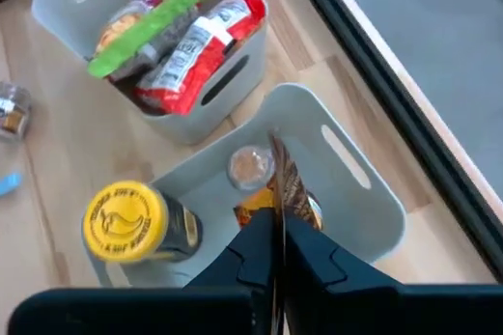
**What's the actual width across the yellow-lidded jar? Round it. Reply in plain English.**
About 5 centimeters across.

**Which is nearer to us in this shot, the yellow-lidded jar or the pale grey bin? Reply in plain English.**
The yellow-lidded jar, by the look of it.

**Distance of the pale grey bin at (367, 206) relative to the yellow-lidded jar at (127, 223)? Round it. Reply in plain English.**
17 centimeters

